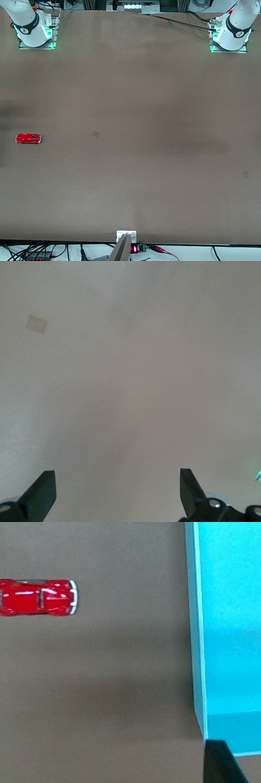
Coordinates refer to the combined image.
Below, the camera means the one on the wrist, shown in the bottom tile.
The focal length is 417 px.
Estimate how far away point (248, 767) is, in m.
0.565
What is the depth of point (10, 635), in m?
0.548
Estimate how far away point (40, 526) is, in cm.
53.5
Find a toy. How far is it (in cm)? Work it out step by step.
Location: (31, 597)
Edges: (30, 580), (30, 614)
Apparent size = 614 − 580 = 34 px
Physical size ≈ 4.3 cm
Distance = focal length × physical size / apparent size = 417 × 4.3 / 34 = 52.7 cm
